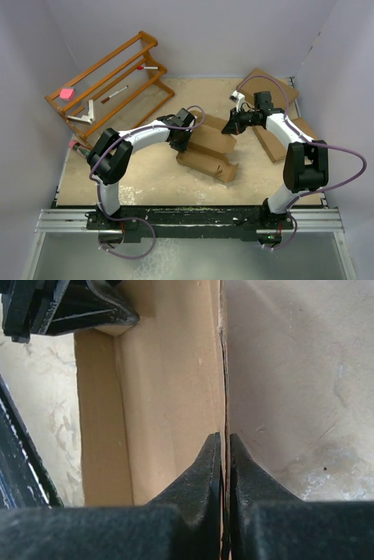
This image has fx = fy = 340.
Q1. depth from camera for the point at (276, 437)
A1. 254 mm.

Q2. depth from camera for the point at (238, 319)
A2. 268 mm.

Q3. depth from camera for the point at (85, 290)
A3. 234 mm.

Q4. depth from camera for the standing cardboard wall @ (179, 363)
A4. 294 mm.

